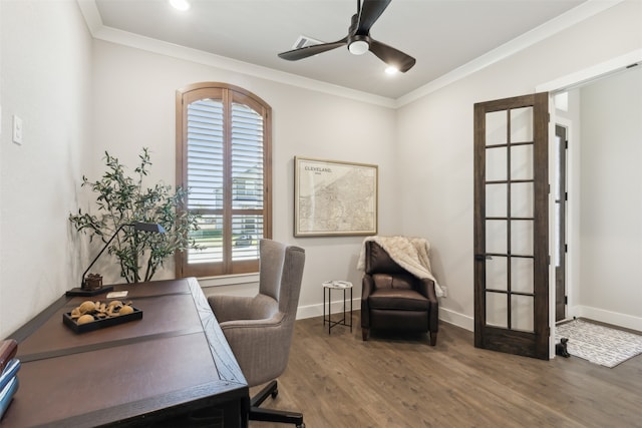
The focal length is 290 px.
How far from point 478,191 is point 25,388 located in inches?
130

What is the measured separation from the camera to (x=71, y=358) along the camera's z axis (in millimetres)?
1022

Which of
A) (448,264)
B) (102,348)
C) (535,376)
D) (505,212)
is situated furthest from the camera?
(448,264)

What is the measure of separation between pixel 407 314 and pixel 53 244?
291cm

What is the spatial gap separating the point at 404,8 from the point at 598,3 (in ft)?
4.94

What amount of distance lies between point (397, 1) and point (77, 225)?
3.02 meters

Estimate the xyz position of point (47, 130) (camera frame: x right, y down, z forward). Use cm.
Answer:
(-155, -47, 164)

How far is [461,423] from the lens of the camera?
183 cm

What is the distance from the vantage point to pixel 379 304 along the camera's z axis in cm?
303

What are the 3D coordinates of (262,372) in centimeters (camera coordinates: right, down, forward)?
(-33, 89, 163)

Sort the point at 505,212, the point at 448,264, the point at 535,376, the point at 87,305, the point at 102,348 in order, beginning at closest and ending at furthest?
the point at 102,348 → the point at 87,305 → the point at 535,376 → the point at 505,212 → the point at 448,264

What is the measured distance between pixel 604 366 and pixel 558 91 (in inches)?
96.4

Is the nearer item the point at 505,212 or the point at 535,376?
the point at 535,376

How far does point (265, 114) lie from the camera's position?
3.47m

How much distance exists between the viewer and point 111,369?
944mm

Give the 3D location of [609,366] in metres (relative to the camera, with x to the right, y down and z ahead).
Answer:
(2.48, 1.31, 2.49)

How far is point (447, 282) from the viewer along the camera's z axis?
362 centimetres

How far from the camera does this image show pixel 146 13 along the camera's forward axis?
2.51 meters

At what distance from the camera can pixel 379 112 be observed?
4312 mm

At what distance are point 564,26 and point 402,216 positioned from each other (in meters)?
2.62

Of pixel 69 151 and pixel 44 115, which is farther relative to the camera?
pixel 69 151

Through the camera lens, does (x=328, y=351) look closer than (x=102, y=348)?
No

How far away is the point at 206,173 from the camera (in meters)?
3.14
